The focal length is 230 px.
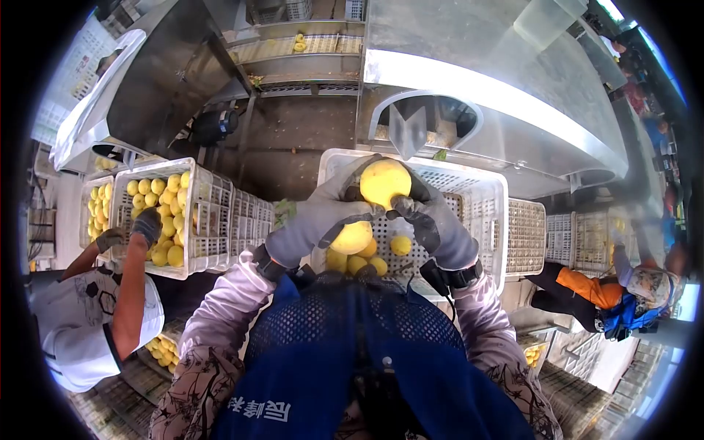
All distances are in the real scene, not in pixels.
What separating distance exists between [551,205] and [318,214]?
1607 mm

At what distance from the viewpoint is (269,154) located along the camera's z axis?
1523 millimetres

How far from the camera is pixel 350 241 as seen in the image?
31.7 centimetres

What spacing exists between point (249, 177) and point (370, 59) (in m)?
1.642

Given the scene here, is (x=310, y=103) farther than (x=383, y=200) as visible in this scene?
Yes

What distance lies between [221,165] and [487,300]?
1.311 metres

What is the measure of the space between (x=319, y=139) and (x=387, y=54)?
4.567 feet

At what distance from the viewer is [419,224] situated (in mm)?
316

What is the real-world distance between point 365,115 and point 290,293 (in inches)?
12.38

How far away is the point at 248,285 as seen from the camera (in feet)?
0.940

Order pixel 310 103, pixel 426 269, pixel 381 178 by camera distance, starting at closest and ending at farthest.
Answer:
pixel 381 178 < pixel 426 269 < pixel 310 103

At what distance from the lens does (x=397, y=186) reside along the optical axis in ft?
0.985

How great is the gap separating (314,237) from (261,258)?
81 mm

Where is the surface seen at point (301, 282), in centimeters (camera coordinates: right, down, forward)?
(-8.8, 8.1, 30.9)

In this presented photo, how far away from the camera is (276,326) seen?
239 millimetres

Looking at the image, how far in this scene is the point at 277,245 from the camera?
0.958ft

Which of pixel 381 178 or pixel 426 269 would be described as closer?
pixel 381 178

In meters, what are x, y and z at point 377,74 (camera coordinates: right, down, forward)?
(0.021, -0.206, 0.255)

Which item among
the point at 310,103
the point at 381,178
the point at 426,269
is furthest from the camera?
the point at 310,103

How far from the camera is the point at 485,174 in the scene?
570mm

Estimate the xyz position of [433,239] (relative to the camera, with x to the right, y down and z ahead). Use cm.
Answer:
(10.6, 2.0, 32.2)

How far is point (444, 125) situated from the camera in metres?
0.472
